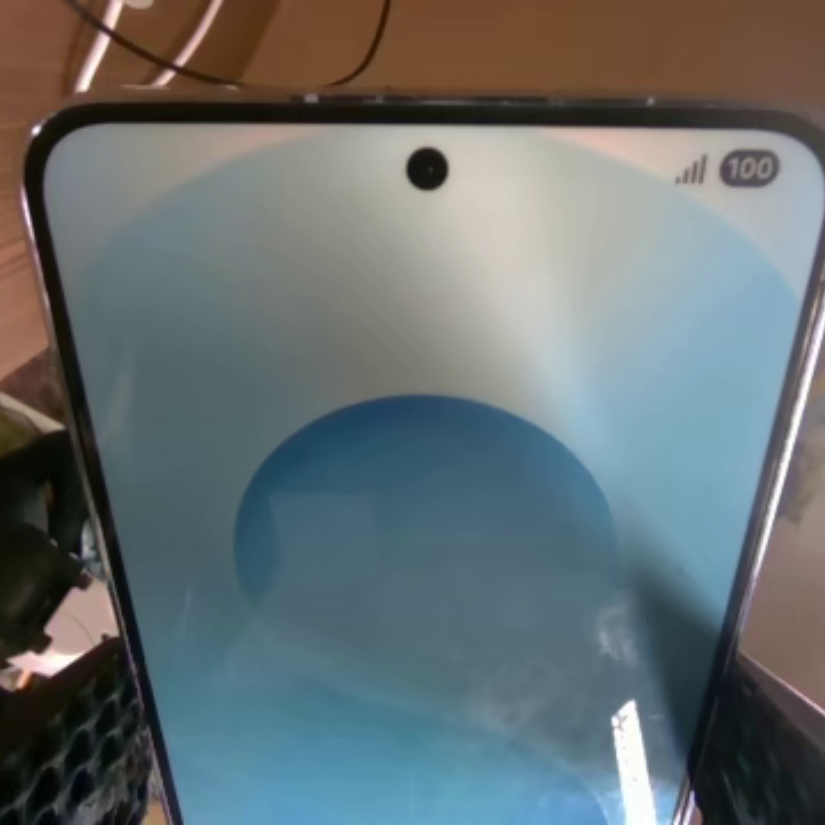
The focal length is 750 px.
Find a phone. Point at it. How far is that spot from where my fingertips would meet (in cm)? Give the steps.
Where the fingertips would meet: pixel (420, 677), depth ≈ 9.5 cm
Phone: pixel (438, 317), depth ≈ 6.7 cm
Ahead = object depth - fingertip depth = 6.7 - 9.5 = -2.8 cm
Right of the fingertips ≈ 0.2 cm
Down from the fingertips ≈ -4.2 cm
Straight-line distance = √(ahead² + right² + down²) = √((-2.8)² + 0.2² + (-4.2)²) = 5.1 cm
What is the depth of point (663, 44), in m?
0.779
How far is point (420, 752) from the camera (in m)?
0.090
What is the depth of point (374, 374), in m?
0.069
